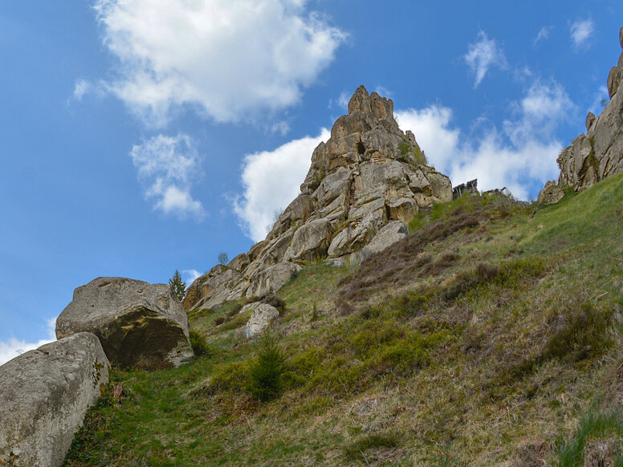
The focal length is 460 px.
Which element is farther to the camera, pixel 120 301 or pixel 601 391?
pixel 120 301

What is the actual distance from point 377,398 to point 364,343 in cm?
506

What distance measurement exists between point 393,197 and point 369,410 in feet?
190

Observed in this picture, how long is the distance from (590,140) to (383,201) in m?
25.9

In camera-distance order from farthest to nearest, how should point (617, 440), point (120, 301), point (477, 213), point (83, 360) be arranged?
point (477, 213) > point (120, 301) > point (83, 360) > point (617, 440)

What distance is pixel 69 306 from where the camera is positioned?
2631 cm

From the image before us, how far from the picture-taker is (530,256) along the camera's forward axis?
28.8 metres

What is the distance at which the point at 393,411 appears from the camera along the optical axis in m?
16.2

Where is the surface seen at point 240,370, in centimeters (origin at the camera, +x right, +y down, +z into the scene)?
(-375, 709, 2332)

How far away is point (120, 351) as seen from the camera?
1029 inches

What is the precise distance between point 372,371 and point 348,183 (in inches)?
2406

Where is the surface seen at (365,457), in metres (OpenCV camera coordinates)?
(1.50, 6.54, 13.64)

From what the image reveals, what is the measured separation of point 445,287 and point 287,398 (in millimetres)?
10835

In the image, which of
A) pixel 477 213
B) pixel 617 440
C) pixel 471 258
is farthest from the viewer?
pixel 477 213

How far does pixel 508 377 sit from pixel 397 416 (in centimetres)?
366

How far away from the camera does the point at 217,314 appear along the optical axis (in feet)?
198

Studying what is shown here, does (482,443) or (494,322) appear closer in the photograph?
(482,443)

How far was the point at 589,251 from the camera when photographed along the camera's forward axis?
24.1m

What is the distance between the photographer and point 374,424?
51.8 feet

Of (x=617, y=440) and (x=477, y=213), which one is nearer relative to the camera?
(x=617, y=440)

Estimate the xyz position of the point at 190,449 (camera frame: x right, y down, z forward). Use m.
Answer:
(-4.88, 8.67, 17.80)

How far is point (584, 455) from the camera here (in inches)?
385

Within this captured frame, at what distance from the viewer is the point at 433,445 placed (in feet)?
43.0
